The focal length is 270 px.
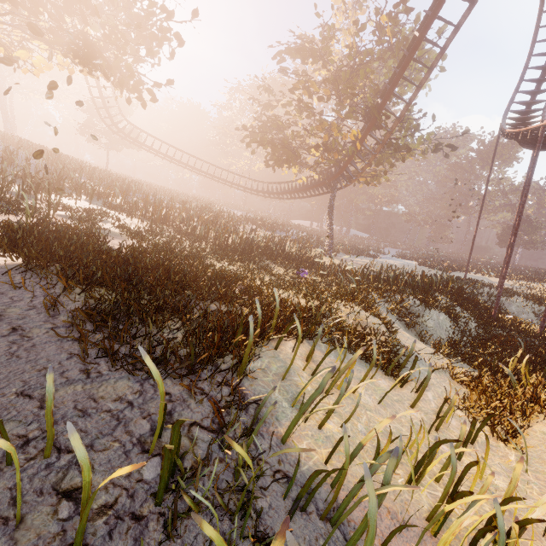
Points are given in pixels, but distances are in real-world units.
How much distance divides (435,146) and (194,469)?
28.2 m

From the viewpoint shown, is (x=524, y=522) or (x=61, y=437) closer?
(x=61, y=437)

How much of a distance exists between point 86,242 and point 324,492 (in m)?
8.86

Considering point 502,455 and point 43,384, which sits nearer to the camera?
point 43,384

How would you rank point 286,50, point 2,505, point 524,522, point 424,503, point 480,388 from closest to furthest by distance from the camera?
point 2,505 < point 524,522 < point 424,503 < point 480,388 < point 286,50

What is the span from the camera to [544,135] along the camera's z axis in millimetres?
12656

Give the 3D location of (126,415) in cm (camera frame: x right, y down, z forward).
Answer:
(-155, 151, 289)

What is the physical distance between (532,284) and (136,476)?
3657cm

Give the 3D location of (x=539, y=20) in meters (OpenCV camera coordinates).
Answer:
(18.46, -17.52, 18.91)

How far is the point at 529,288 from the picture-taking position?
24.8 meters

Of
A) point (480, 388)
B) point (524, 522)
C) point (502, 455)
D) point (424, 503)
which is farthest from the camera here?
point (480, 388)

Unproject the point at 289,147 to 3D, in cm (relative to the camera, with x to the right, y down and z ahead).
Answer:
(129, -974, 2112)

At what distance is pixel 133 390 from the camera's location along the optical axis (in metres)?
3.27

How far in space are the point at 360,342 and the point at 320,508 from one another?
17.4 feet

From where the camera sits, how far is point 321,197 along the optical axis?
66.8m

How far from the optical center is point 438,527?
3.11 metres

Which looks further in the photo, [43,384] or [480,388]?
[480,388]

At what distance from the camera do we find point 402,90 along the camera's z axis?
75.0 ft

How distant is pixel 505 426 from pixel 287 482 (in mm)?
5768

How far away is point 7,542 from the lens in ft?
5.67

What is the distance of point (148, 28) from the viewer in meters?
11.3

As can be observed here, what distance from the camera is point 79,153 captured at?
60.8 meters

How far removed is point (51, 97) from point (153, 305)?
1145 centimetres
